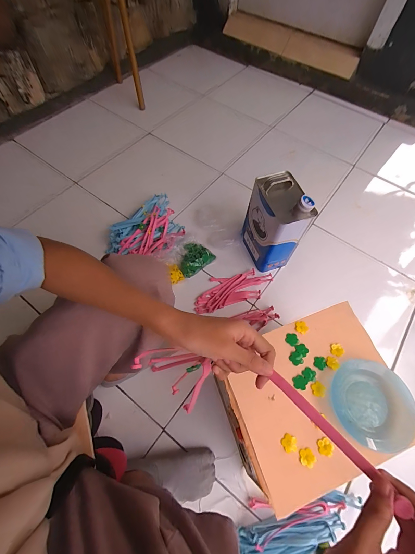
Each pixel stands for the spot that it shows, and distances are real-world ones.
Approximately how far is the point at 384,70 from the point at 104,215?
1.337 meters

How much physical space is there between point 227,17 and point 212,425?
5.836 feet

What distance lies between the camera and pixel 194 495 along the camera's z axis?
0.524 meters

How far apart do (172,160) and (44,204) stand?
0.485 metres

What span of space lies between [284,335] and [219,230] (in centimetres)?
45.8

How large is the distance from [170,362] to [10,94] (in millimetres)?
1109

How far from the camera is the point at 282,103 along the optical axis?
4.000 ft

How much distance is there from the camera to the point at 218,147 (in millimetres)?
1192

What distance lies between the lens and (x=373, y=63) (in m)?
1.103

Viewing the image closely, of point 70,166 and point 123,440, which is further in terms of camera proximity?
point 70,166

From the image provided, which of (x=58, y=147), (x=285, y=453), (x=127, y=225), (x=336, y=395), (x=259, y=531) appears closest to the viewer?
(x=285, y=453)

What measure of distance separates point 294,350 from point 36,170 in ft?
3.483

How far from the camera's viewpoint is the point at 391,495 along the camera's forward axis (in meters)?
0.184

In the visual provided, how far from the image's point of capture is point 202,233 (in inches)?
32.56

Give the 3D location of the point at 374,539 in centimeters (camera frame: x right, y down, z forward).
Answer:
(11.1, 17.5, 16.8)

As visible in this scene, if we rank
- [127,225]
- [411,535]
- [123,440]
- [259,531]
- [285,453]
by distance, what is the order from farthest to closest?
[127,225]
[123,440]
[259,531]
[285,453]
[411,535]

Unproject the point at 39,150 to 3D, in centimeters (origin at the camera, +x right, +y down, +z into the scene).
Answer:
(-73.7, -55.5, 111.2)

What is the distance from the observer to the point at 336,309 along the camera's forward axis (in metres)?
0.487

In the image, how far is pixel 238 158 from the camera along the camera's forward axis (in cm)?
103.1

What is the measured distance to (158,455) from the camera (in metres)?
0.555

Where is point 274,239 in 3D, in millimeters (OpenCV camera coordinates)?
(173, -96, 650)

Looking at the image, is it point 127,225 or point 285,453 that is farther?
point 127,225

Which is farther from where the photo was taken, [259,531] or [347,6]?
[347,6]
